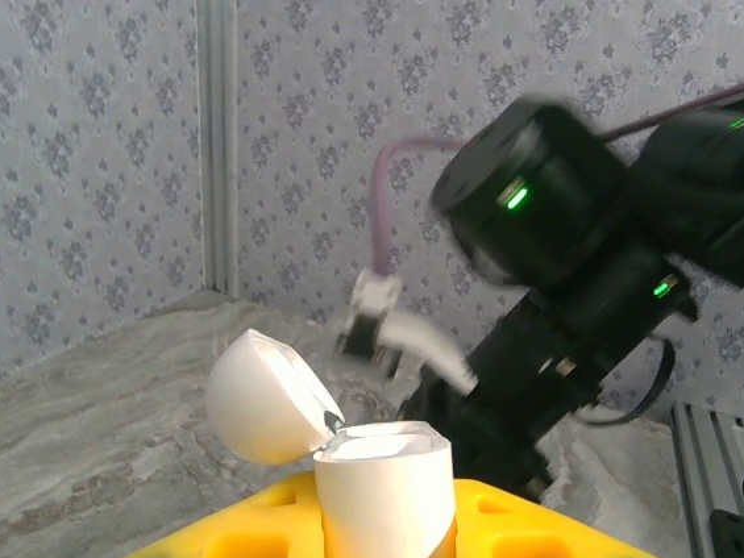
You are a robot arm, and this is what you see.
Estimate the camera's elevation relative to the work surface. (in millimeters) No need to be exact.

about 342 mm

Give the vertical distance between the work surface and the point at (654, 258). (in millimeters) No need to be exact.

about 284 mm

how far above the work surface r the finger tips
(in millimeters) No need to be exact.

about 272 mm

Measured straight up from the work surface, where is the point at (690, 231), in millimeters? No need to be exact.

about 300 mm

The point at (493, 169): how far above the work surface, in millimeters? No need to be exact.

about 315 mm

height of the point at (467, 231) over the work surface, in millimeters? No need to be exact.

about 288 mm

